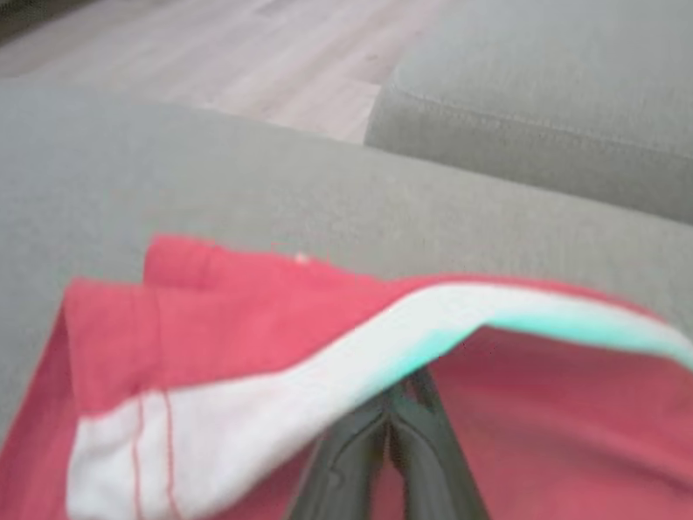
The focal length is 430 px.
sensor-to-surface at column 57, row 37 distance (inches) ... 67.3
lens-to-surface at column 617, row 260 distance (inches) ... 7.5
viewer distance to the surface at column 67, row 107 (inches) ... 14.8
the surface at column 57, row 37 → the surface at column 153, row 157 length (inches) ... 72.4
sensor-to-surface at column 153, row 157 distance (inches) ... 11.7
